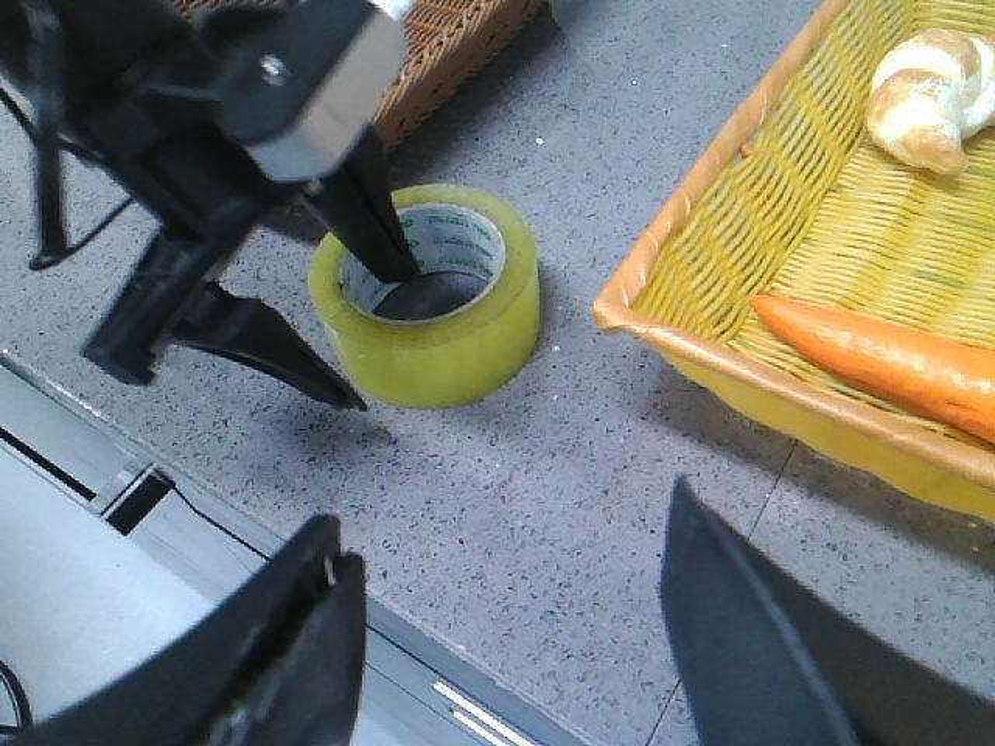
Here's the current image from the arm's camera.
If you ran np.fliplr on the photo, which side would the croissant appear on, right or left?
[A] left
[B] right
A
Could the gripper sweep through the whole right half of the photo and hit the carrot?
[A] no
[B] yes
B
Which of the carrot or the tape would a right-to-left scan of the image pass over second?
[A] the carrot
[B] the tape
B
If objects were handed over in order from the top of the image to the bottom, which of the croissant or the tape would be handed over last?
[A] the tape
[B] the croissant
A
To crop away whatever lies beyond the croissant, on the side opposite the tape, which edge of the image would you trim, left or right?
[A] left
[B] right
B
